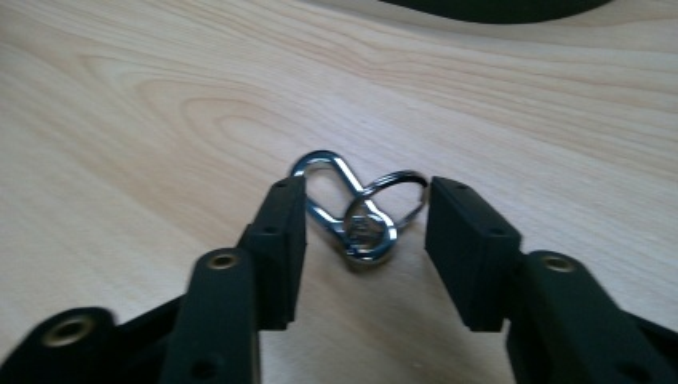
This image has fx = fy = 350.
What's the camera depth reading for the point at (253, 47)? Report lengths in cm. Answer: 16.6 centimeters
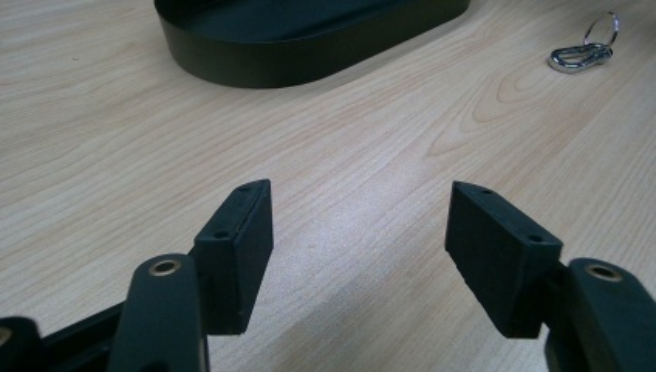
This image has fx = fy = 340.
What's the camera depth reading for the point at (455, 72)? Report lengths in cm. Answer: 23.7 centimeters
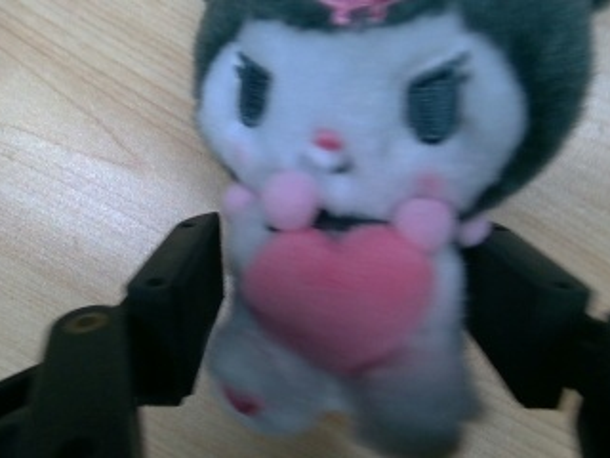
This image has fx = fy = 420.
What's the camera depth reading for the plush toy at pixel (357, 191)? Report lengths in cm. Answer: 7.5 centimeters
